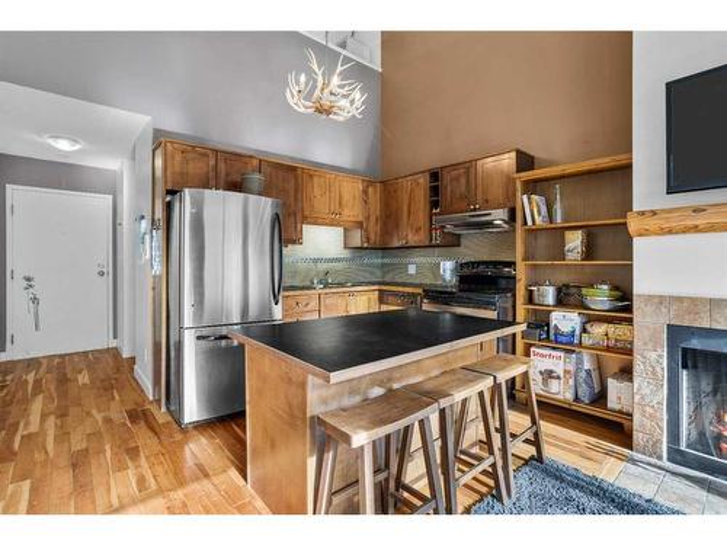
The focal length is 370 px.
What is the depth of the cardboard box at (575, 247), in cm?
303.7
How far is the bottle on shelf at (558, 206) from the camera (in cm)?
314.8
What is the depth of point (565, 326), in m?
3.014
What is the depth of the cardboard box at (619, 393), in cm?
271.6
